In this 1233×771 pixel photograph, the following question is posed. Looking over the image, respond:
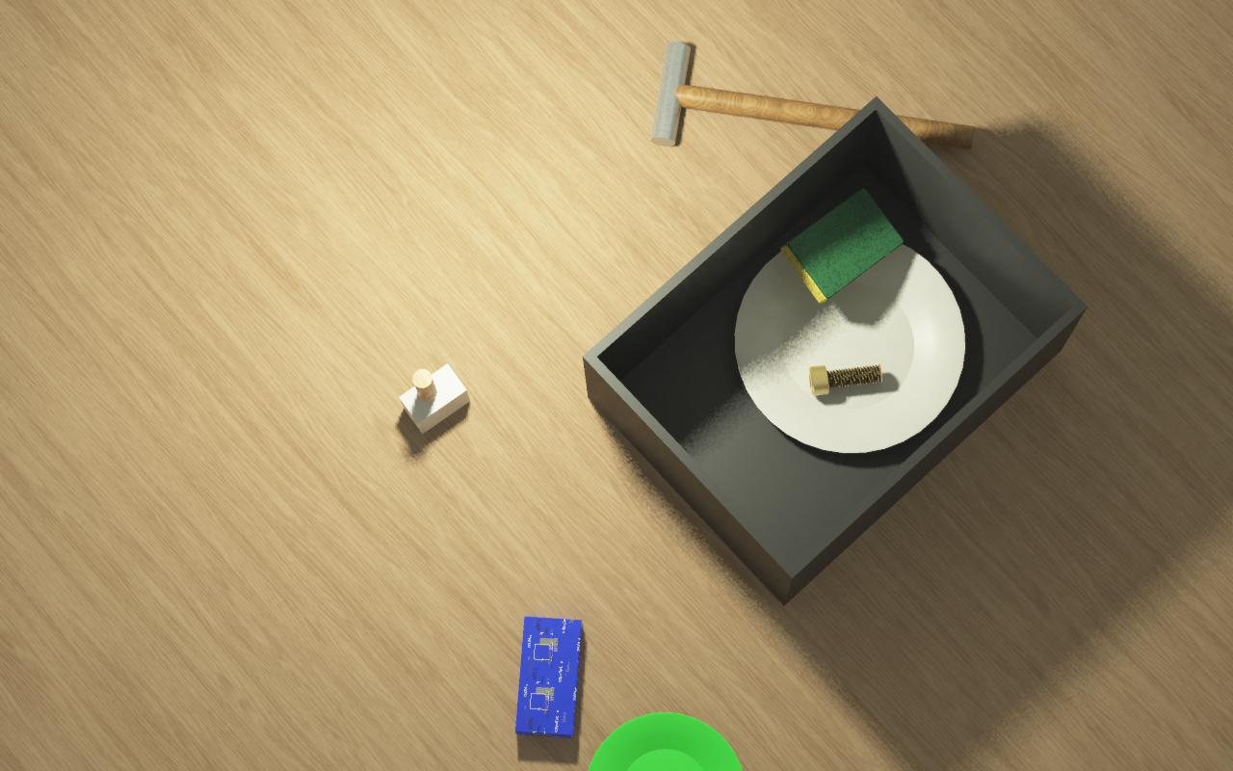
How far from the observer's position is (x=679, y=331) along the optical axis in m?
2.58

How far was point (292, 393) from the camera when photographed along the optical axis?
2.58m

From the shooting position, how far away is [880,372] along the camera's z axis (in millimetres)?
2540

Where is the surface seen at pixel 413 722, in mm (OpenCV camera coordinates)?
(-207, 343, 2493)

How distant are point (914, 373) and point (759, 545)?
1.020ft

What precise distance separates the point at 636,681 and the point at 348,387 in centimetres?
43.4

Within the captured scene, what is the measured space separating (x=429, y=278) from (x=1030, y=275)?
2.080ft

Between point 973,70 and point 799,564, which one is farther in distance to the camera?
point 973,70

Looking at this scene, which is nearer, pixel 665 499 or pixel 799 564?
pixel 799 564

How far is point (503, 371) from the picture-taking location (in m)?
2.58

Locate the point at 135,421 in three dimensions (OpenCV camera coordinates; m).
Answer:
(-0.506, 0.038, 2.576)

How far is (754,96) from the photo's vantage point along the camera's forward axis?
2.62 m

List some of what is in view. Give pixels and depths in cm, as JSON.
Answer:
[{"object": "block", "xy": [440, 404], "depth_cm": 252.5}, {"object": "hammer", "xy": [768, 108], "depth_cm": 262.1}]

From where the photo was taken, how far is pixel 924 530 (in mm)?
2531

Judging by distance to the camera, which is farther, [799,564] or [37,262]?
[37,262]

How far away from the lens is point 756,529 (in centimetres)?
236.2

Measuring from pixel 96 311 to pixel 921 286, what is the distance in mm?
875

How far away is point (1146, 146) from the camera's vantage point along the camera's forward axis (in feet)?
8.62
